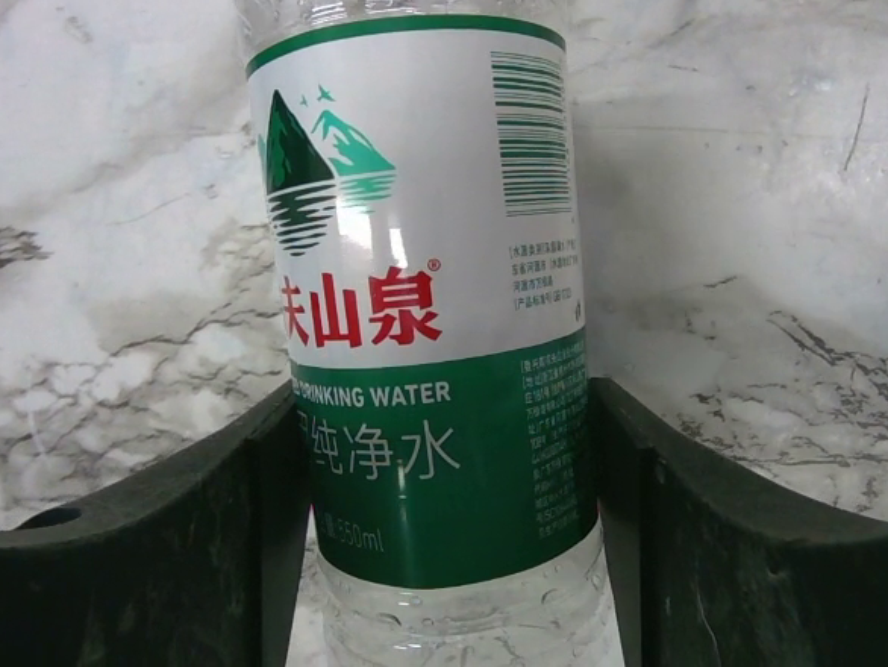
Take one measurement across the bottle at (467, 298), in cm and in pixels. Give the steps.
Actual size ≈ 5.3 cm
Edges: (283, 312), (582, 290)
Apparent size = sqrt((582 - 283)^2 + (312 - 290)^2) = 300 px
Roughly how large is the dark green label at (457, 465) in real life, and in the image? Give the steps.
Actual size ≈ 4.9 cm
Edges: (314, 482), (588, 450)
Apparent size = sqrt((588 - 314)^2 + (482 - 450)^2) = 276 px
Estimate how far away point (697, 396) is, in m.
0.183
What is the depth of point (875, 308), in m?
0.167
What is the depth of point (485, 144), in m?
0.104
